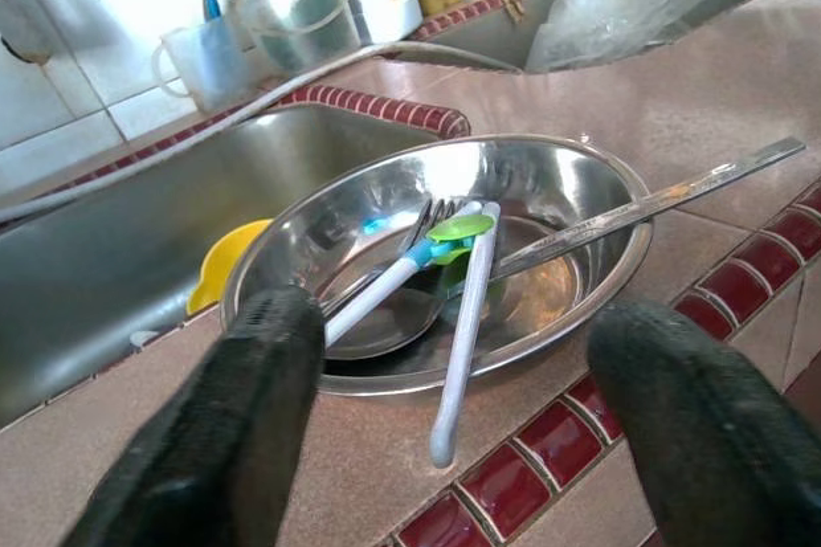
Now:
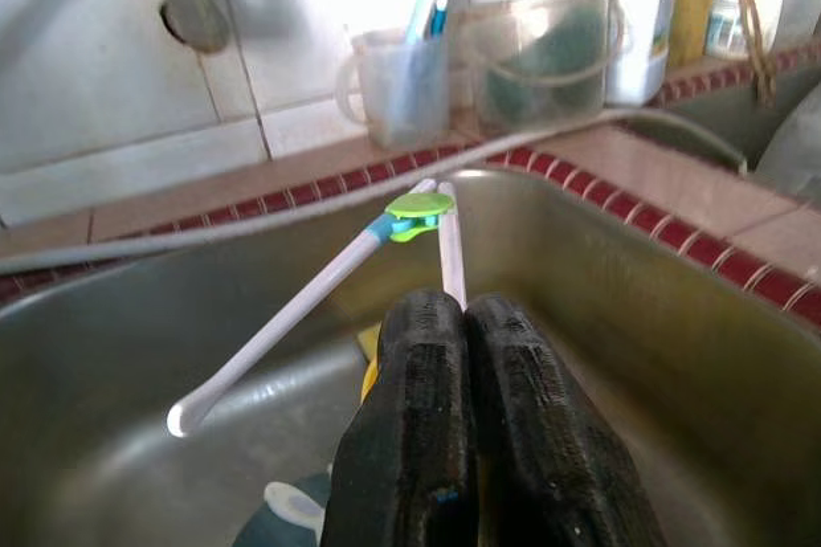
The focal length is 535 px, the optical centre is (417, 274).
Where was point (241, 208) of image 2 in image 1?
[98, 172]
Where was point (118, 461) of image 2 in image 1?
[47, 377]
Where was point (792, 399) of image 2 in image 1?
hidden
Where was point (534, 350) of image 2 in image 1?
on the gripper
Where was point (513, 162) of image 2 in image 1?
[297, 98]
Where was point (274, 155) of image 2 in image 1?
[128, 138]
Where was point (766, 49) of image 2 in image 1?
out of view
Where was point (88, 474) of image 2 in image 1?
[23, 388]
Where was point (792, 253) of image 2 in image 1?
[440, 95]
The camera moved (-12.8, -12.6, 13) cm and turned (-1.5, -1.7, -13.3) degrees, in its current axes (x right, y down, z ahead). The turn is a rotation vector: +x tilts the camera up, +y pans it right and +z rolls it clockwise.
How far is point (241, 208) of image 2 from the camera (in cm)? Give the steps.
Same point in image 1: (98, 172)
Lens distortion: small
With the camera's turn undone = (98, 172) rotated by (1.5, 1.7, 13.3) degrees = (150, 91)
Parallax in y = 91 − 208 = -117 px
Pixels from centre = 91 − 274 = -183 px
Depth = (focal length × move down − pixels from centre × move ahead) ÷ parallax = (535 × (-12.6) − (-183) × 13) ÷ (-117) = (-6741 − (-2379)) ÷ (-117) = -4362 ÷ (-117) = 37.3 cm
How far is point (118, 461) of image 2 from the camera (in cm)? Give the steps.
Same point in image 1: (47, 377)
Lens distortion: small
With the camera's turn undone = (47, 377) rotated by (1.5, 1.7, 13.3) degrees = (59, 277)
Parallax in y = 277 − 461 = -184 px
Pixels from centre = 277 − 274 = 3 px
Depth = (focal length × move down − pixels from centre × move ahead) ÷ parallax = (535 × (-12.6) − 3 × 13) ÷ (-184) = (-6741 − 39) ÷ (-184) = -6780 ÷ (-184) = 36.8 cm
